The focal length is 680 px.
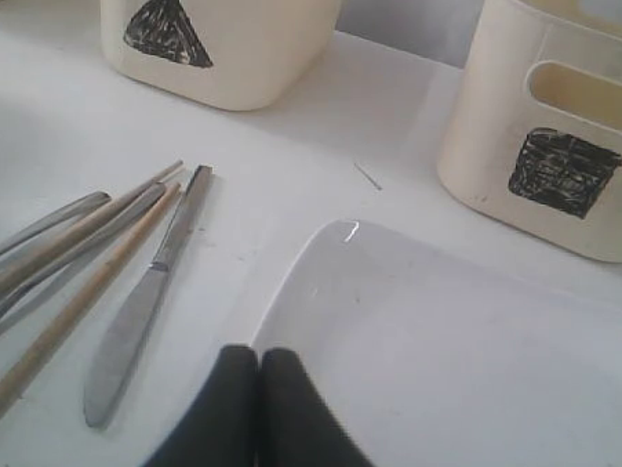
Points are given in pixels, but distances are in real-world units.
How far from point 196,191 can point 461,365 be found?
0.202 metres

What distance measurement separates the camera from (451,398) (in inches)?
14.18

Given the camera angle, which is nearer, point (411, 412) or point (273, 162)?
point (411, 412)

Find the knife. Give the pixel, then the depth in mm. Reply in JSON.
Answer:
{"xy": [139, 310], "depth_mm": 361}

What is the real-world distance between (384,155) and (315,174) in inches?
3.02

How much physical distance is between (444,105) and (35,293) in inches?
17.53

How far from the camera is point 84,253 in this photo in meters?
0.388

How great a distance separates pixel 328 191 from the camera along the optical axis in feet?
1.640

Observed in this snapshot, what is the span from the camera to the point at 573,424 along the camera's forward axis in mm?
364

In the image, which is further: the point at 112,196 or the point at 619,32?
the point at 619,32

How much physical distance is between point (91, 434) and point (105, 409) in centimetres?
1.4

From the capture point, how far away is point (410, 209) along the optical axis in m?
0.500

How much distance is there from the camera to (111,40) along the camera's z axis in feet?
1.852

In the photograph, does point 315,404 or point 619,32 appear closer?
point 315,404

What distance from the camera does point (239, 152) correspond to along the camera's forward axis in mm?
520

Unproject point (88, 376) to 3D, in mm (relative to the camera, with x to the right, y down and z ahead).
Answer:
(-106, 68, 322)

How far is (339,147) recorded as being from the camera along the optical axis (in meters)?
0.559

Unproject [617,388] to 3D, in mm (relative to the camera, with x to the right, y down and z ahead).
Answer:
(167, 85, 393)
